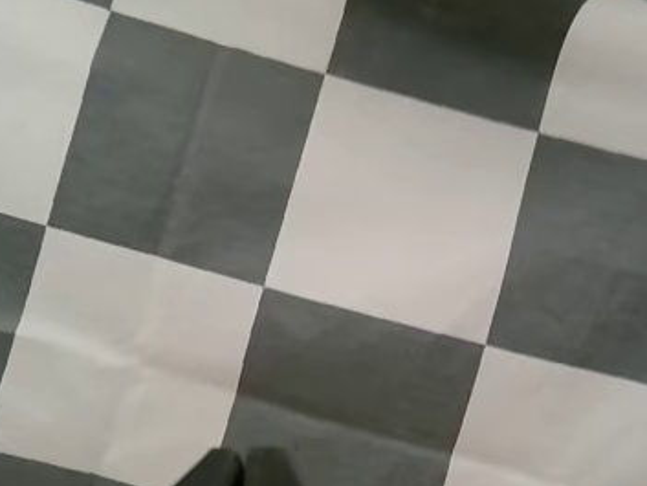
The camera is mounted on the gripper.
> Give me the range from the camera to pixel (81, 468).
0.476m
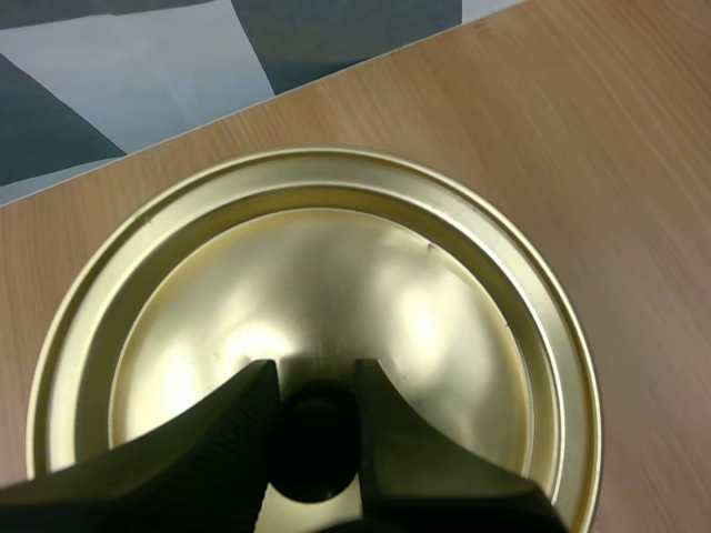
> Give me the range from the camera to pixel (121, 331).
0.142m
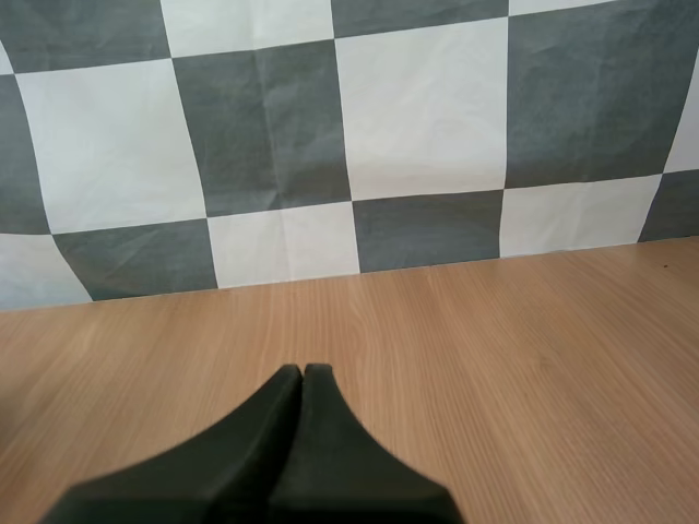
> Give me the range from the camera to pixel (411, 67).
0.395m
